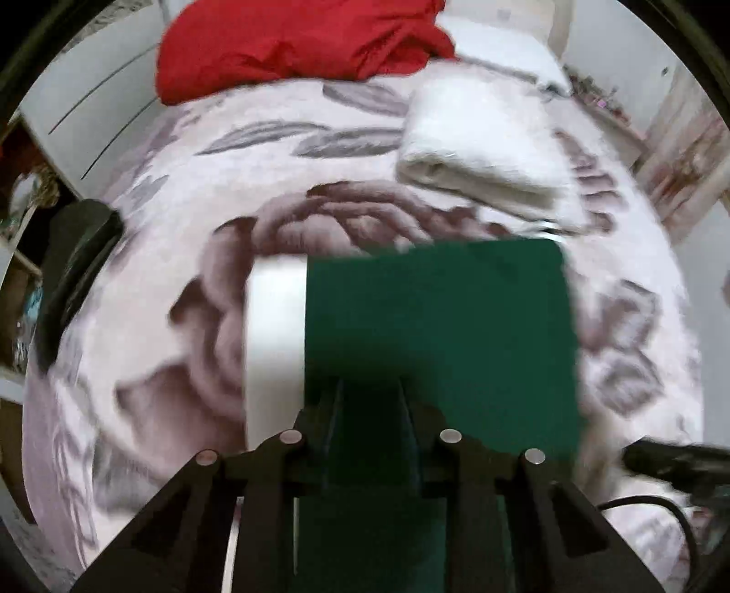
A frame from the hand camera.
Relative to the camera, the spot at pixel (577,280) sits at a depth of twenty-nine centimetres.
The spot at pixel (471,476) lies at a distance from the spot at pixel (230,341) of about twenty-four centimetres.
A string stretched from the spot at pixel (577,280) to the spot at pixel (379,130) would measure thirty-six centimetres.
